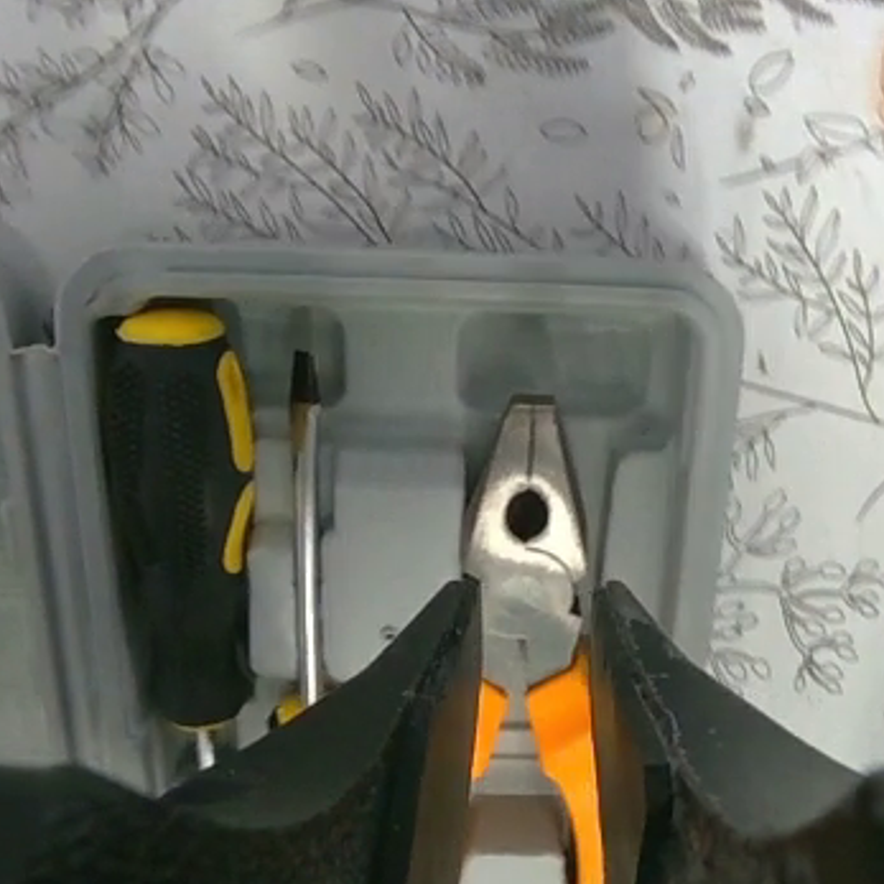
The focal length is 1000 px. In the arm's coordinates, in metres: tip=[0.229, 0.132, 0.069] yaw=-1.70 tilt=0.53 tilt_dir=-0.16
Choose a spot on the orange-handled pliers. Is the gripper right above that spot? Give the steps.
Orange-handled pliers: pixel (531, 536)
Spot straight below the gripper: (532, 484)
Offset right in the picture: about -0.001 m
Offset up in the picture: about -0.011 m
Picture right, in the arm's axes = (cos(yaw), sin(yaw)) = (cos(-1.70), sin(-1.70)) = (-0.129, -0.992)
Picture up, in the arm's axes = (-sin(yaw), cos(yaw)) = (0.992, -0.129)
Move = offset right * picture right + offset up * picture up = -0.001 * (-0.129, -0.992) + (-0.011) * (0.992, -0.129) = (-0.011, 0.002) m
Goal = tip + move = (0.229, 0.132) + (-0.011, 0.002) = (0.218, 0.134) m
Length of the move = sqrt((-0.011)^2 + 0.002^2) = 0.011 m
Lined up (within 0.02 m)? 0.011 < 0.02, so yes
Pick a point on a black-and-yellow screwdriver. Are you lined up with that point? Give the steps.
Black-and-yellow screwdriver: pixel (171, 508)
Spot straight below the gripper: (532, 484)
Offset right in the picture: about -0.069 m
Offset up in the picture: about 0.000 m
Picture right, in the arm's axes = (cos(yaw), sin(yaw)) = (cos(-1.70), sin(-1.70)) = (-0.129, -0.992)
Picture up, in the arm's axes = (-sin(yaw), cos(yaw)) = (0.992, -0.129)
Move = offset right * picture right + offset up * picture up = -0.069 * (-0.129, -0.992) + 0.000 * (0.992, -0.129) = (0.009, 0.068) m
Goal = tip + move = (0.229, 0.132) + (0.009, 0.068) = (0.238, 0.200) m
Length of the move = sqrt(0.009^2 + 0.068^2) = 0.069 m
Lined up (within 0.02 m)? 0.069 >= 0.02, so no
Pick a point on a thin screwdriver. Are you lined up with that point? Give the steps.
Thin screwdriver: pixel (306, 523)
Spot straight below the gripper: (532, 484)
Offset right in the picture: about -0.044 m
Offset up in the picture: about -0.005 m
Picture right, in the arm's axes = (cos(yaw), sin(yaw)) = (cos(-1.70), sin(-1.70)) = (-0.129, -0.992)
Picture up, in the arm's axes = (-sin(yaw), cos(yaw)) = (0.992, -0.129)
Move = offset right * picture right + offset up * picture up = -0.044 * (-0.129, -0.992) + (-0.005) * (0.992, -0.129) = (0.001, 0.044) m
Goal = tip + move = (0.229, 0.132) + (0.001, 0.044) = (0.230, 0.176) m
Length of the move = sqrt(0.001^2 + 0.044^2) = 0.044 m
Lined up (within 0.02 m)? 0.044 >= 0.02, so no
